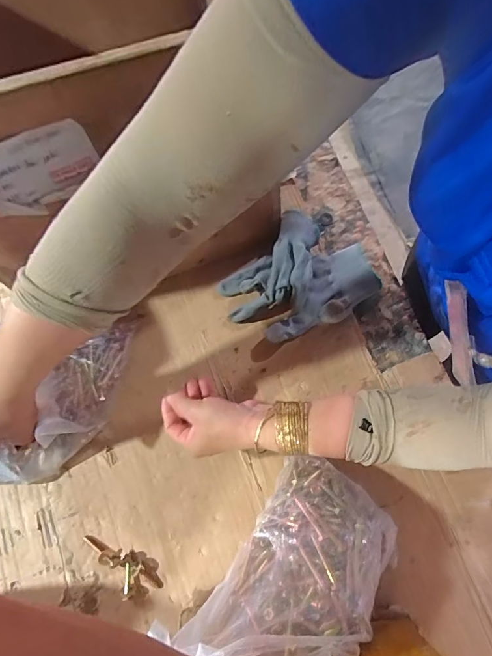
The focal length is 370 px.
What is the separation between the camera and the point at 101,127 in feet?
1.197

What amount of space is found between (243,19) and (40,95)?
0.184 meters

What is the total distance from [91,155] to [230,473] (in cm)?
32.9

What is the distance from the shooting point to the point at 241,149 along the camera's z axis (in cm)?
24.6

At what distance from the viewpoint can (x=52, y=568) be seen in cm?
39.6

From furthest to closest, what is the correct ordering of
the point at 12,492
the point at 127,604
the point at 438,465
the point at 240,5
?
the point at 12,492 → the point at 127,604 → the point at 438,465 → the point at 240,5

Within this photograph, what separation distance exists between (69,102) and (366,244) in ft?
1.176

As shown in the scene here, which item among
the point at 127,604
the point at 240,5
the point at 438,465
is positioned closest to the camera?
the point at 240,5

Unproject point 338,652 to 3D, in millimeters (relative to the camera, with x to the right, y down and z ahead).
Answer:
(69, 246, 221)

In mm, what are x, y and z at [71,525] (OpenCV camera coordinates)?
(-199, 232, 414)

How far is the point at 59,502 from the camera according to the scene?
0.428 m

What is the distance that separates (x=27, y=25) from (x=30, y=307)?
14.45 inches

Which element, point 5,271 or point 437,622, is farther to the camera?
point 5,271

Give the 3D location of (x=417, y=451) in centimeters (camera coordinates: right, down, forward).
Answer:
(15.3, 11.0, 29.2)

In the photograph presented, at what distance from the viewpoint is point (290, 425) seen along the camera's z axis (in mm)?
328

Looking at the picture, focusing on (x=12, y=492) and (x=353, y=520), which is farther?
(x=12, y=492)

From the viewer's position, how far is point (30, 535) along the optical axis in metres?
0.416

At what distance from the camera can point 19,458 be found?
442mm

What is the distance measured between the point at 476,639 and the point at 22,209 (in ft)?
2.041

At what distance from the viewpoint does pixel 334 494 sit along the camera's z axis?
1.071 feet

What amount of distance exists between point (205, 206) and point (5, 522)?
0.424 m

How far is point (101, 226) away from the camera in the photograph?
29.4cm

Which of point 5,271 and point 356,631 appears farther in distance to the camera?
point 5,271
